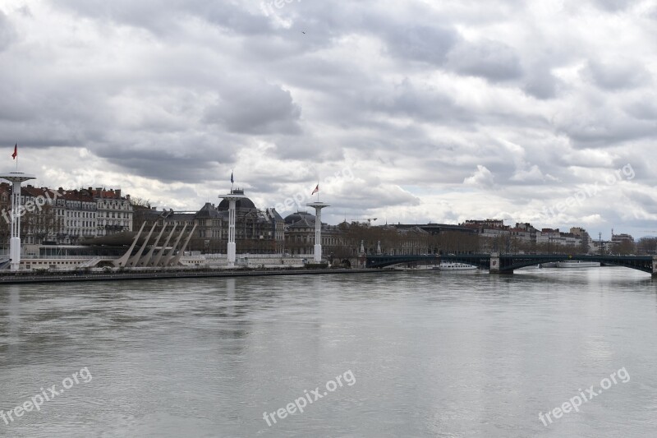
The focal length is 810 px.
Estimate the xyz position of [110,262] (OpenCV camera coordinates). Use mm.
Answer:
(-19005, 3794, 70812)

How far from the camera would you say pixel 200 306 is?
37.7 m

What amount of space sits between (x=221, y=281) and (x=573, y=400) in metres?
46.9

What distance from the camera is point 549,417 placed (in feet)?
50.2

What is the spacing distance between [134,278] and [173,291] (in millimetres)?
13591

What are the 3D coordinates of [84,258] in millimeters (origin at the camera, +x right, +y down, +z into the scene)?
(-21182, 3418, 70438)

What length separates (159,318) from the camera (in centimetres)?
3156

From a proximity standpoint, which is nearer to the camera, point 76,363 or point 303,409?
point 303,409

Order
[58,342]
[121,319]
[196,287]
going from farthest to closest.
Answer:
[196,287] > [121,319] > [58,342]

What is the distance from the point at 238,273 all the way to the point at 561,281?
27621 millimetres

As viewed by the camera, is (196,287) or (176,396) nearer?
(176,396)

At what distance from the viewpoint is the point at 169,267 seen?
71938mm

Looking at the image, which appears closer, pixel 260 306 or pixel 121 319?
pixel 121 319

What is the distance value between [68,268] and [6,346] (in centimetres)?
4278

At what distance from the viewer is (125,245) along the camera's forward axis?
7325 cm

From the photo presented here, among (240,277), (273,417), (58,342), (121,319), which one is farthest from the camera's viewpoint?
(240,277)

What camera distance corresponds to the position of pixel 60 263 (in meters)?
67.4

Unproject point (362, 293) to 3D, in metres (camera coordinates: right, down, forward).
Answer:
(2.06, 4.51, 49.03)

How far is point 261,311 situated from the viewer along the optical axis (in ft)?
115

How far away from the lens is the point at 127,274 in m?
62.5

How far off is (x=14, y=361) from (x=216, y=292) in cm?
2790

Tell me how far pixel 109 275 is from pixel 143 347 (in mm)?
37567

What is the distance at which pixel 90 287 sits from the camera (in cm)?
5028
